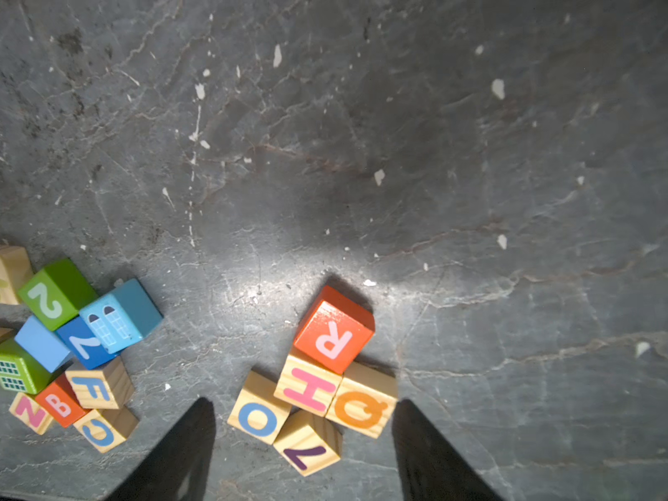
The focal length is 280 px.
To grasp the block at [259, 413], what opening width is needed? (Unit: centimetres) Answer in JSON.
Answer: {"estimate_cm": 3.0}
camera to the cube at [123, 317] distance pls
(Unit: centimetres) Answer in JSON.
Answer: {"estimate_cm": 14.9}
